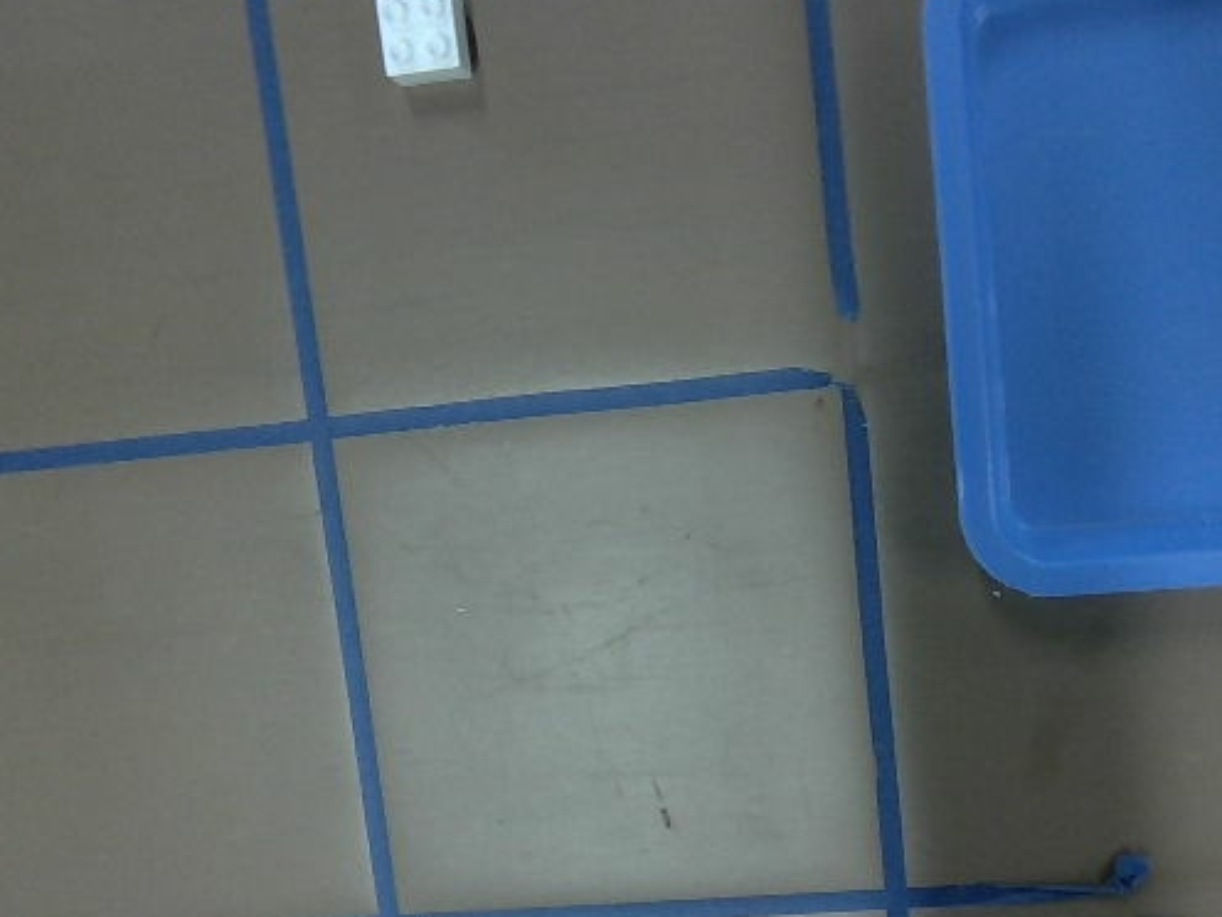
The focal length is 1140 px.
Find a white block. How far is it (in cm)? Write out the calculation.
Pixel: (424, 38)
Endpoints: (380, 42), (466, 31)
Span in pixels = sqrt((466 - 380)^2 + (42 - 31)^2) = 87 px
Physical span ≈ 3.8 cm
Depth = focal length * physical span / span in pixels = 1140 * 3.8 / 87 = 49.8 cm
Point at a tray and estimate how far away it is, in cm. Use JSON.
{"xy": [1208, 136], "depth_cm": 46.2}
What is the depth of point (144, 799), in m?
0.560
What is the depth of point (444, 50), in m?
0.484
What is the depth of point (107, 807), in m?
0.563
